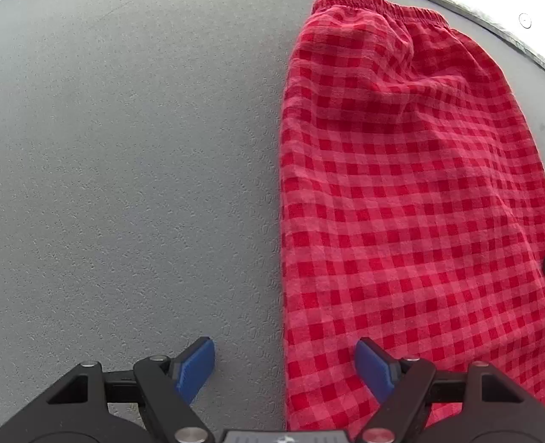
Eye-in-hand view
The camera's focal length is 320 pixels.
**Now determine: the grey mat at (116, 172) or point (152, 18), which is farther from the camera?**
Point (152, 18).

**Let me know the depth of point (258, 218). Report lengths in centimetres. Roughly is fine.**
19 centimetres.

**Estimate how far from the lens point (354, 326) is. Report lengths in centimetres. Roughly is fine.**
14 centimetres.

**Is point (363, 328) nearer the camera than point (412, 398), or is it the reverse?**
Point (412, 398).

